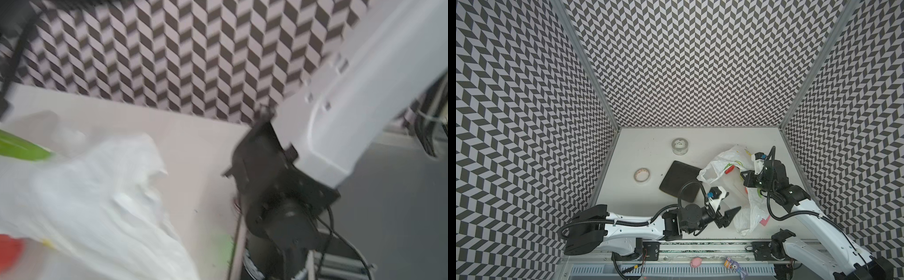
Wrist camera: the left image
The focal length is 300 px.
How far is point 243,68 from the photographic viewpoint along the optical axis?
542 millimetres

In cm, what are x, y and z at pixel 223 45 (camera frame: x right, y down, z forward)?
(0.1, -15.5, 52.2)

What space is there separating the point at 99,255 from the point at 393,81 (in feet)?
0.579

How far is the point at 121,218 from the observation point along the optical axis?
0.133m

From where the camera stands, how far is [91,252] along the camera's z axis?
0.130 meters

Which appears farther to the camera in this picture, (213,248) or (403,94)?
(213,248)

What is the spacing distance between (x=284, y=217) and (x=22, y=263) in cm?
26.6

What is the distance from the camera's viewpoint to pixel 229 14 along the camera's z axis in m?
0.492

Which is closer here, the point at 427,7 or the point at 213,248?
the point at 427,7

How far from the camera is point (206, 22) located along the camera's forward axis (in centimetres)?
50.4

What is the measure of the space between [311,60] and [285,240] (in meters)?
0.367

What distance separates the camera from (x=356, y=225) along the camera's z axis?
0.361 m

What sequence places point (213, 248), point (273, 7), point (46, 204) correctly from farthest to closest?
1. point (273, 7)
2. point (213, 248)
3. point (46, 204)

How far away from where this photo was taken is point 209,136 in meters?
0.473

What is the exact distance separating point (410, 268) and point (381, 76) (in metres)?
0.251

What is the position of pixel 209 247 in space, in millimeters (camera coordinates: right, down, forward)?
(-15, 110, 323)

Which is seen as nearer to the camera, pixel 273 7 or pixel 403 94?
pixel 403 94

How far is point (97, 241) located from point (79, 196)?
0.020 metres

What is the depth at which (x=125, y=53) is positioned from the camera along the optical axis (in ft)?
1.828

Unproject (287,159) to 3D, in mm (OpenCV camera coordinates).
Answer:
(45, 13, 205)

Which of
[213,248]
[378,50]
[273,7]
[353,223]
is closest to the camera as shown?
[378,50]

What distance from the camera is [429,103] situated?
0.506m

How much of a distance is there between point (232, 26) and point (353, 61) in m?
0.357
